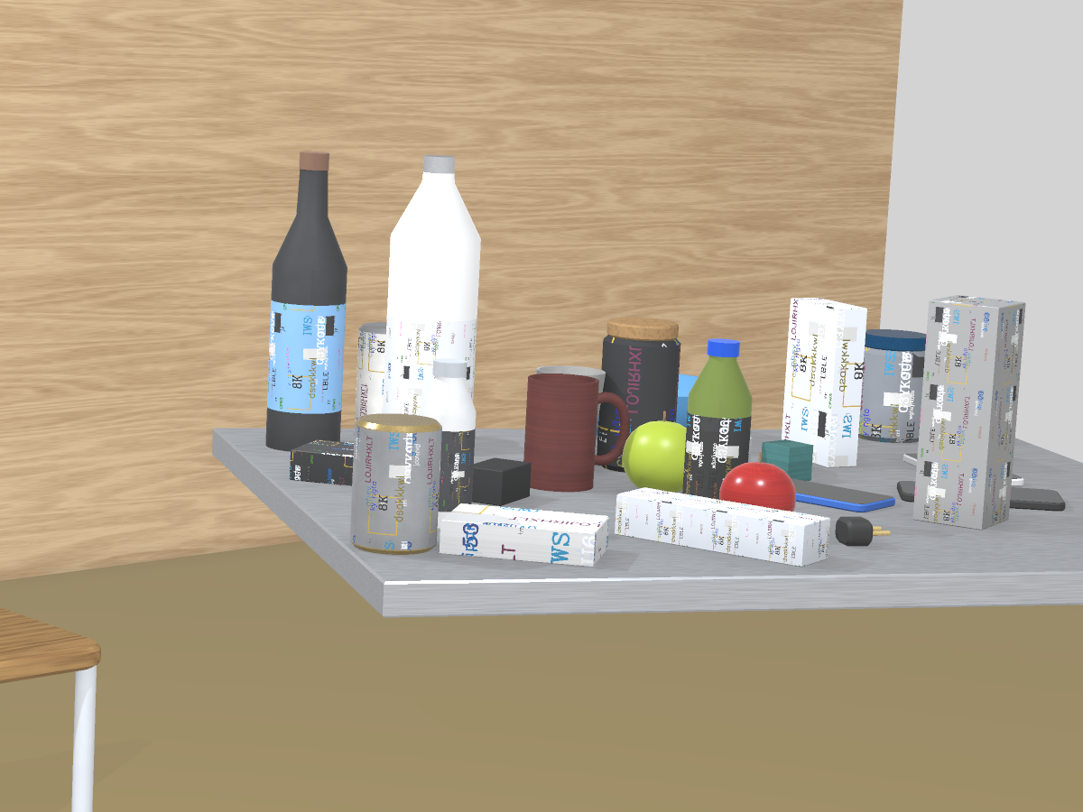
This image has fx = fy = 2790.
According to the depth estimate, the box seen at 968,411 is 259cm from the camera.
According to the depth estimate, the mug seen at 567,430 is 267cm from the camera.
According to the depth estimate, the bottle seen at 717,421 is 254cm from the camera.
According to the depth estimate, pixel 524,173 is 711cm from the camera.
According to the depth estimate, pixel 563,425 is 267cm from the camera.
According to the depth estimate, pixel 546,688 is 548cm from the camera.
